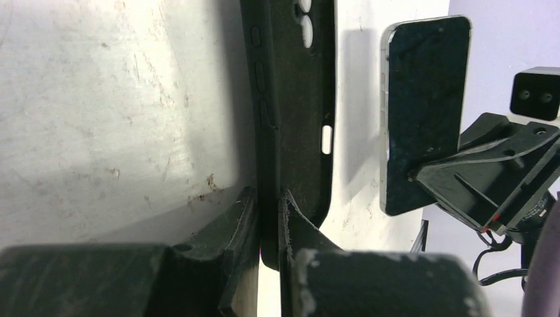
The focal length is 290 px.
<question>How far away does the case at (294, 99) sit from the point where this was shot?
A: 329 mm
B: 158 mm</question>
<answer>B: 158 mm</answer>
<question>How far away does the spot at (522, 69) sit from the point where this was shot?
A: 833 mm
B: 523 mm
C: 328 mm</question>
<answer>B: 523 mm</answer>
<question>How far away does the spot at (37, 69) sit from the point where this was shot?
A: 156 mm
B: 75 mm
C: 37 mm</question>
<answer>B: 75 mm</answer>
